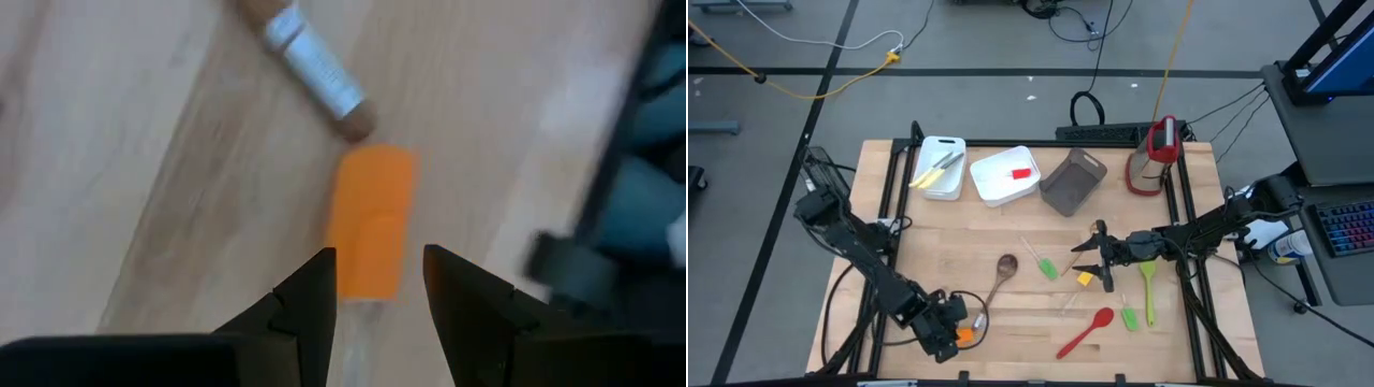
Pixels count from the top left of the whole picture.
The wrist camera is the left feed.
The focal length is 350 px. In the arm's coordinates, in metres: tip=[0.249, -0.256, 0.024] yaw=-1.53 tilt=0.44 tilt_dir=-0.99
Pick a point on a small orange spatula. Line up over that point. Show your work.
Small orange spatula: pixel (368, 219)
Going straight down, the gripper lands at: (355, 243)
Error right in the image ≈ 0.005 m
Error up in the image ≈ 0.009 m
Image right, in the arm's axes = (cos(yaw), sin(yaw)) = (cos(-1.53), sin(-1.53)) = (0.041, -0.999)
Image up, in the arm's axes = (-sin(yaw), cos(yaw)) = (0.999, 0.041)
Move = error right × image right + error up × image up = 0.005 × (0.041, -0.999) + 0.009 × (0.999, 0.041) = (0.009, -0.005) m
Target = tip + move = (0.249, -0.256) + (0.009, -0.005) = (0.258, -0.261) m
Length of the move = √(0.009² + (-0.005)²) = 0.010 m
Already lined up (within 0.02 m)? 0.010 < 0.02, so yes
